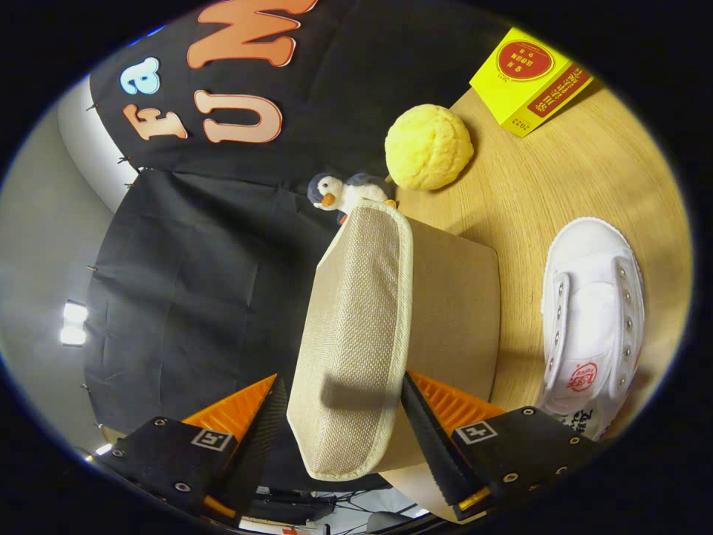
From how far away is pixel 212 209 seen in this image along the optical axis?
0.935 metres

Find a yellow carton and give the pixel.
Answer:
(527,78)

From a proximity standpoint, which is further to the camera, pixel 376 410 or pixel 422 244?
pixel 422 244

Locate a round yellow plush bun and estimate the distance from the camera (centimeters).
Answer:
(428,146), 29.1 centimeters

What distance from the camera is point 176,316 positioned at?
30.94 inches

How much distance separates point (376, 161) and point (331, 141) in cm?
17.4

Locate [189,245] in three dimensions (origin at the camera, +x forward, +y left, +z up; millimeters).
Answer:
(871, 718, 118)

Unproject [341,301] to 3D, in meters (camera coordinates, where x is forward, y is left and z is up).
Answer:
(0.158, 0.010, -0.025)

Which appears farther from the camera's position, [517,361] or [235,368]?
[235,368]

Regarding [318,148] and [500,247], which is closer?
[500,247]

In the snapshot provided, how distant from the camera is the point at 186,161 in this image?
31.98 inches

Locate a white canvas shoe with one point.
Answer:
[590, 319]

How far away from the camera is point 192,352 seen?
30.38 inches

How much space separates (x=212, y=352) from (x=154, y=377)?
355 mm

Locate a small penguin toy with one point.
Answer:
[342,193]

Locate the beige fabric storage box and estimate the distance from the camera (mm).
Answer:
(453, 312), 190 mm

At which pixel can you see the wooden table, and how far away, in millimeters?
[523, 200], 219 millimeters

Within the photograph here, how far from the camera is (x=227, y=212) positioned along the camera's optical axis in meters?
0.956

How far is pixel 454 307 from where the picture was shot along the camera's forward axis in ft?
0.632

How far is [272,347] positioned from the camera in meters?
0.881

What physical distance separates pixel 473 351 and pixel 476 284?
0.070 meters

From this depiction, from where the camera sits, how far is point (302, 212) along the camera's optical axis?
1.032 meters
